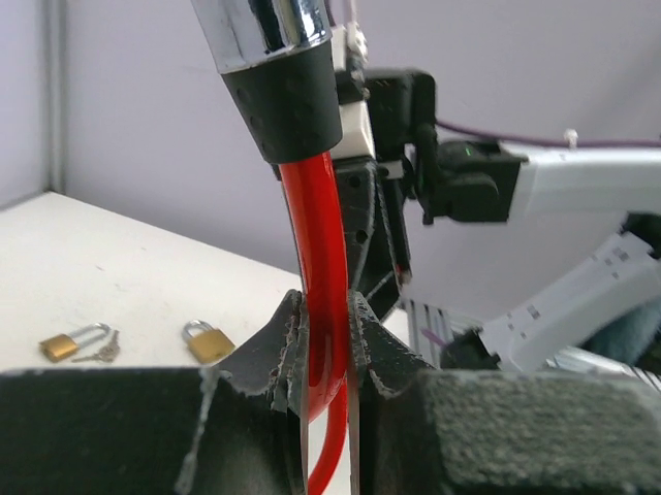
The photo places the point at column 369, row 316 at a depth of 11.4 cm.
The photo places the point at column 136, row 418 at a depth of 3.2 cm.
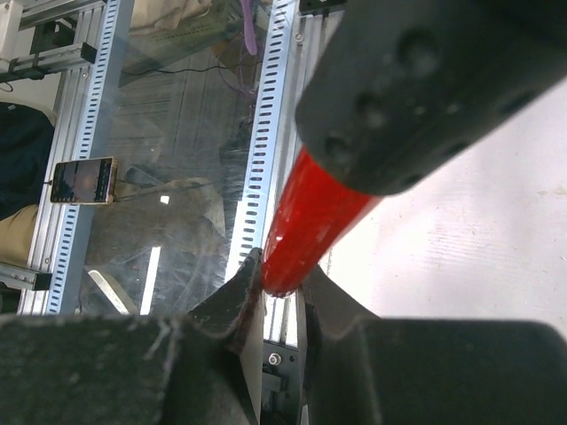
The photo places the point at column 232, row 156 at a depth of 46.5 cm.
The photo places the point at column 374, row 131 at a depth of 4.0 cm.
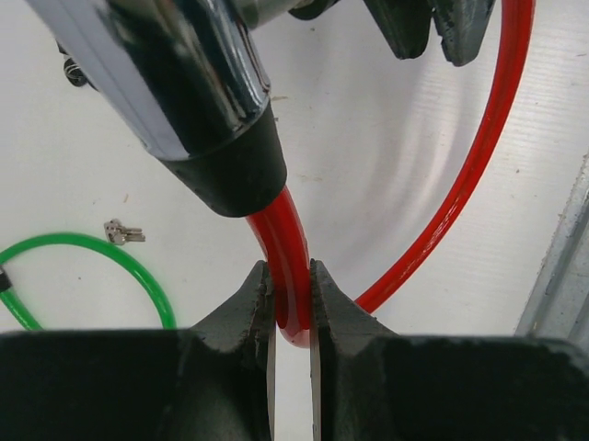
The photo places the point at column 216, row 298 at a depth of 36.2 cm.
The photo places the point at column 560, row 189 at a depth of 26.6 cm.
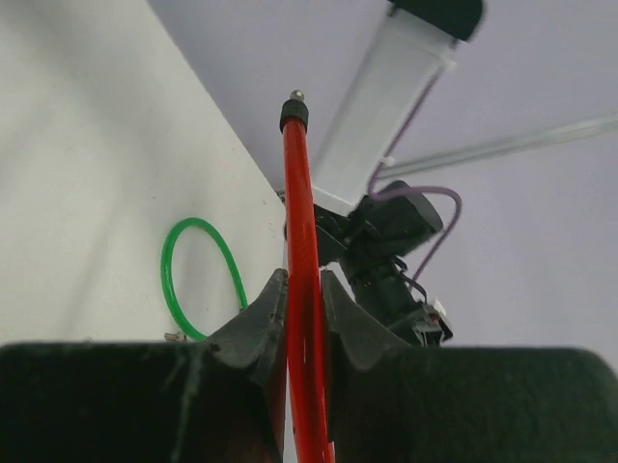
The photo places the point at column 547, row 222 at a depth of 76.8 cm.
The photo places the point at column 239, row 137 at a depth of 89.9 cm.
